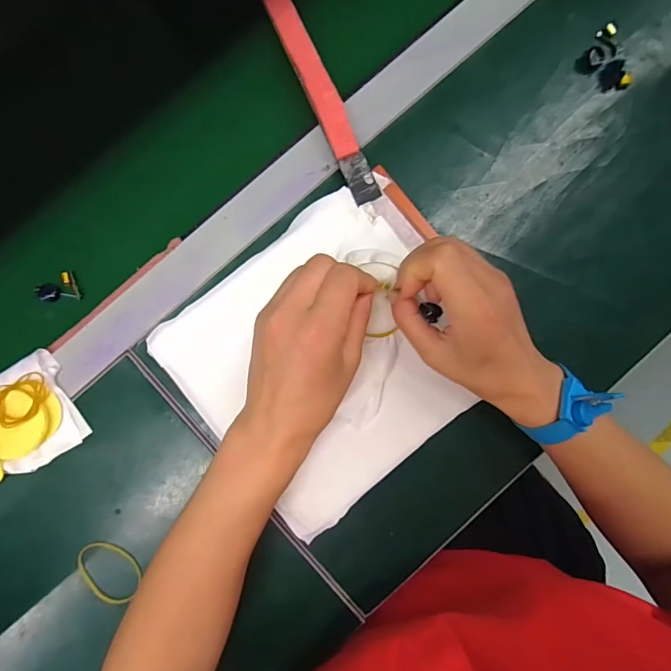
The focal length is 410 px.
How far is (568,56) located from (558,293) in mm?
208

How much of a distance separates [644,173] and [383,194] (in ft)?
0.74

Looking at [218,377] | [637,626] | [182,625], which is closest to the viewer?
[637,626]

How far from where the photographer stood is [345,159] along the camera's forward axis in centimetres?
34.7

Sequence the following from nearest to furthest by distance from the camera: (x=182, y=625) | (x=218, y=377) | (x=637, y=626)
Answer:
(x=637, y=626) < (x=182, y=625) < (x=218, y=377)

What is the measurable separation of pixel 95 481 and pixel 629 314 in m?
0.48

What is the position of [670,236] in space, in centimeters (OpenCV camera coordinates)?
(28.8, -8.5, 35.4)

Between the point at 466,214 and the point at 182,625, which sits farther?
the point at 466,214

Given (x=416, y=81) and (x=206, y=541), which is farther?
(x=416, y=81)

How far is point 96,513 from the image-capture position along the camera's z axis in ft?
1.17

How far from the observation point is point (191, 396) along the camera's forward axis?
34.5 centimetres

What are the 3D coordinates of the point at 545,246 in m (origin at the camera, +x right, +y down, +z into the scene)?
(0.183, -0.077, 0.359)

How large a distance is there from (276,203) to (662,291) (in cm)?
33.8

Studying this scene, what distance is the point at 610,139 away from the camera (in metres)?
0.35

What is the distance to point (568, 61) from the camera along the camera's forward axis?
362 millimetres

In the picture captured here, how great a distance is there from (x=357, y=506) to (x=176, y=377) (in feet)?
0.61

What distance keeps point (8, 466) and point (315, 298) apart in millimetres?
300

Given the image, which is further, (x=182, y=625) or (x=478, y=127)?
(x=478, y=127)

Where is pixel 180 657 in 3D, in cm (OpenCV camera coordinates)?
(-9.7, 20.1, 25.9)

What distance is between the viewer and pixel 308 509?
34.2 centimetres

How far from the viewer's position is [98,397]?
35.6 cm

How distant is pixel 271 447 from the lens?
0.26 meters

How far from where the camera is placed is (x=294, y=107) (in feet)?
1.32
